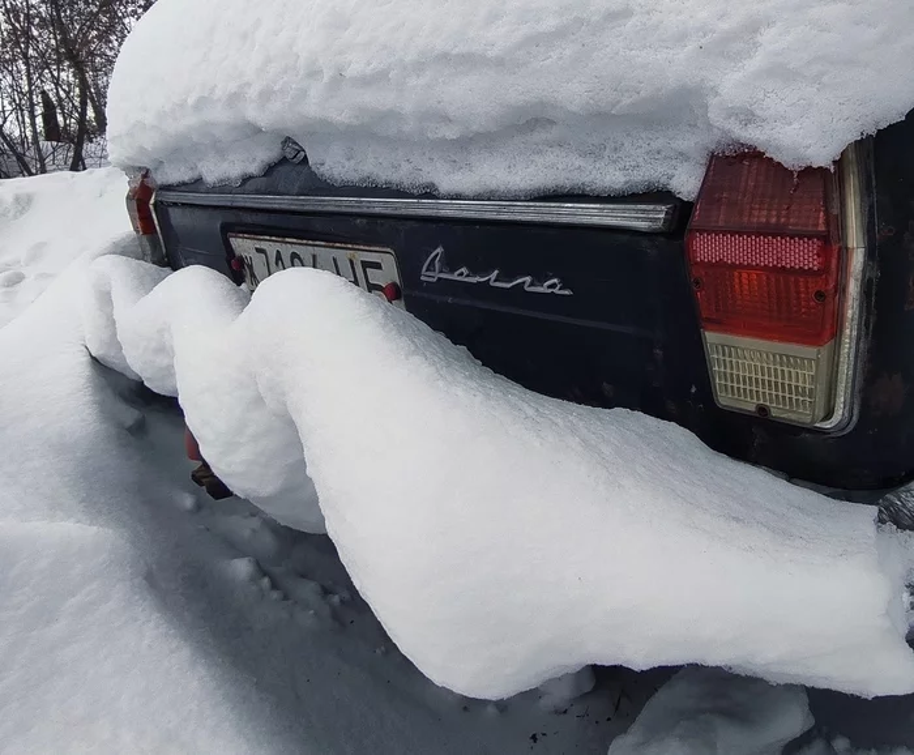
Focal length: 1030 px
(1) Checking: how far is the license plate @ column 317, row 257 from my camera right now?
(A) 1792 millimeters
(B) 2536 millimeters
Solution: B
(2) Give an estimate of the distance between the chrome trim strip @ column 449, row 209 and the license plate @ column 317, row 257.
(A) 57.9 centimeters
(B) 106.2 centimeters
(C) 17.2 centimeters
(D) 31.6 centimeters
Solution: A
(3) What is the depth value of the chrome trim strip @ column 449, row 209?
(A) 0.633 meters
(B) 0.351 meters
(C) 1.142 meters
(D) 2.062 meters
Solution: D
